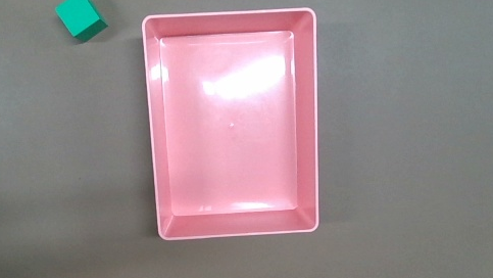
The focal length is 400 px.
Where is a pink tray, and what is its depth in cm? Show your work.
Location: (232, 76)
Edge pixels: (228, 13), (239, 234)
Apparent span = sqrt((239 - 228)^2 + (234 - 13)^2) = 221 px
Actual span ≈ 32.5 cm
Depth = focal length * actual span / apparent span = 400 * 32.5 / 221 = 58.8 cm
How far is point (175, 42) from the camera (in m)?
0.64
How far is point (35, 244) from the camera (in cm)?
69.3
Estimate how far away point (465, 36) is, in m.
0.65
